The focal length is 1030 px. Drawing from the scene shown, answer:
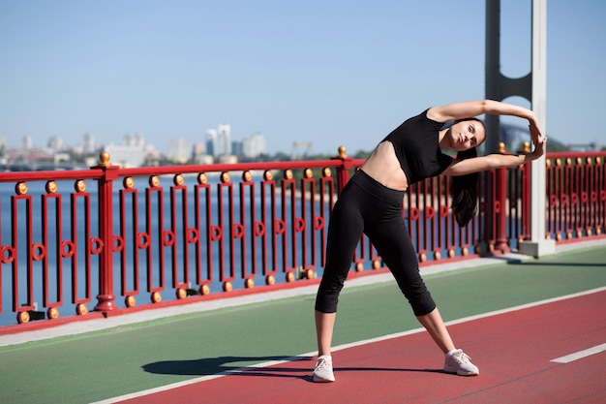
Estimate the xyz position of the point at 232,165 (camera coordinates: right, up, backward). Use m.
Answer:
(-0.64, 0.33, -9.40)

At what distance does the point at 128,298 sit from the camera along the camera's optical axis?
8.65 meters

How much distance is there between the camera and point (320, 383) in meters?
5.95

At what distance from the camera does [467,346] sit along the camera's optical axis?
23.1ft

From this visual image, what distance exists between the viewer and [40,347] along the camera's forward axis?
7.29 m

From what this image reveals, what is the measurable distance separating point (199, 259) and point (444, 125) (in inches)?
155

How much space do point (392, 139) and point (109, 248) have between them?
3.37 metres

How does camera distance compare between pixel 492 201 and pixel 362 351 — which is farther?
pixel 492 201

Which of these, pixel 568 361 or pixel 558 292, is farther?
pixel 558 292

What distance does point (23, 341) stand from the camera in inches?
290

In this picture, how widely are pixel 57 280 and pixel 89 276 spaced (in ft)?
0.95

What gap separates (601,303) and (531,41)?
4.51 metres

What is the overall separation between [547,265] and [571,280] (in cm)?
128

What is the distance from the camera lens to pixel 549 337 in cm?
730

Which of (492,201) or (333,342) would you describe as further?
(492,201)

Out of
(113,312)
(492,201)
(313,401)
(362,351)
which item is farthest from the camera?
(492,201)

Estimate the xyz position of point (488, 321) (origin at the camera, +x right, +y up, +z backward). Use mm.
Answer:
(1457, -936, -8117)

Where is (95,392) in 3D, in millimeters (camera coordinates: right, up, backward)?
(-1170, -1074, -5820)

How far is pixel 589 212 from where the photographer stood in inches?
589

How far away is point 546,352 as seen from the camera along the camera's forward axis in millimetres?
6781

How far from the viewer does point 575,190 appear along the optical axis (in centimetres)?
1467

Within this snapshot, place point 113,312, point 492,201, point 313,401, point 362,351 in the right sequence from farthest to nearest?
point 492,201
point 113,312
point 362,351
point 313,401

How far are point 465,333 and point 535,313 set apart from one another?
1163 mm
